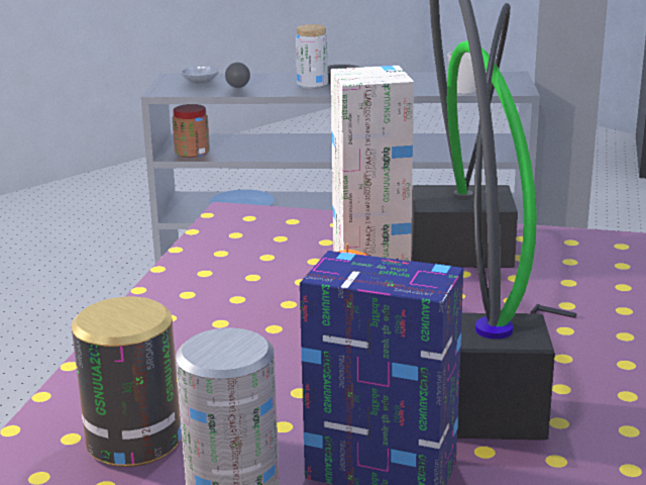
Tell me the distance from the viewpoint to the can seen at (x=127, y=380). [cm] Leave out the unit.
76.1

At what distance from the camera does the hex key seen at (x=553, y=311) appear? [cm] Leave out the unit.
101.4

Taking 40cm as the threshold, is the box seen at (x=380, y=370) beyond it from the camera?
Yep.

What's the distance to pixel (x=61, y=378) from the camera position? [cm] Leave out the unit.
91.7

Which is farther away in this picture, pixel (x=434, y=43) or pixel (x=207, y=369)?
pixel (x=434, y=43)

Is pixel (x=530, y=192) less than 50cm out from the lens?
Nope.

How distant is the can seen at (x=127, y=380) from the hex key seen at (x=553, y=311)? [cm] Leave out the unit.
44.1

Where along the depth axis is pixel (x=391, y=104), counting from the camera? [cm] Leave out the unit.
101.0

